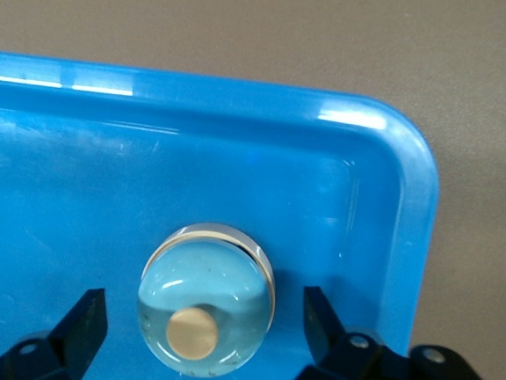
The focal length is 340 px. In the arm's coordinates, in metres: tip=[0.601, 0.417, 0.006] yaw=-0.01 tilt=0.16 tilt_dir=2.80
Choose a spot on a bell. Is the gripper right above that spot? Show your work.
Bell: pixel (206, 283)
Where the gripper would land: (204, 294)
Error right in the picture ≈ 0.007 m
Error up in the picture ≈ 0.017 m
Picture right, in the arm's axes = (cos(yaw), sin(yaw)) = (cos(-0.01), sin(-0.01)) = (1.000, -0.010)
Picture up, in the arm's axes = (-sin(yaw), cos(yaw)) = (0.010, 1.000)
Move = error right × picture right + error up × picture up = 0.007 × (1.000, -0.010) + 0.017 × (0.010, 1.000) = (0.007, 0.017) m
New position = tip + move = (0.601, 0.417) + (0.007, 0.017) = (0.608, 0.434) m
Length of the move = √(0.007² + 0.017²) = 0.018 m
Lined up (within 0.02 m)? 0.018 < 0.02, so yes
